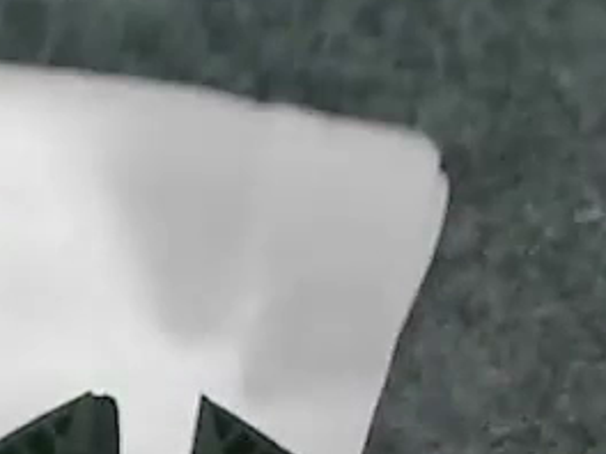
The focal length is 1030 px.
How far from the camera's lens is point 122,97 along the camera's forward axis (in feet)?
0.436

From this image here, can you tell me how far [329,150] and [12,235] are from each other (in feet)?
0.148

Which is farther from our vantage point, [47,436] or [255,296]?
[255,296]

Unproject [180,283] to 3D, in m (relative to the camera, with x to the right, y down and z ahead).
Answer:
(-0.017, 0.008, 0.145)

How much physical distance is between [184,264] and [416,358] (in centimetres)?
3.7

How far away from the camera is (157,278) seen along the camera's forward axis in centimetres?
14.4

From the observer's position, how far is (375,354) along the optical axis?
0.497ft

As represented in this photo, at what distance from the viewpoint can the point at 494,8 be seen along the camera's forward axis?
0.132 metres

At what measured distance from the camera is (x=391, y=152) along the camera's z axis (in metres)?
0.138

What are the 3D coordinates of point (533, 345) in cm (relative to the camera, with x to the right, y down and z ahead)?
(3.3, 1.7, 15.2)

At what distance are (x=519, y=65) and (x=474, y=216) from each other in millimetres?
21

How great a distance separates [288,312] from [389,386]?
0.019m

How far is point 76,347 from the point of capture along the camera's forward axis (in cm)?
14.8

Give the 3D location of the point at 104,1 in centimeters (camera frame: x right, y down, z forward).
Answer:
(-2.5, -2.8, 12.8)

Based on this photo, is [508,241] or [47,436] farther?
[508,241]

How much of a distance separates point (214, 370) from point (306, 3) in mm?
55

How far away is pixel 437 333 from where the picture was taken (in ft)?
0.494

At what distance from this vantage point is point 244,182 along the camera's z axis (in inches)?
5.47

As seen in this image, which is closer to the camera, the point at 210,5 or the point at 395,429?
the point at 210,5

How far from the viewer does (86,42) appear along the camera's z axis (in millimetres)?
130
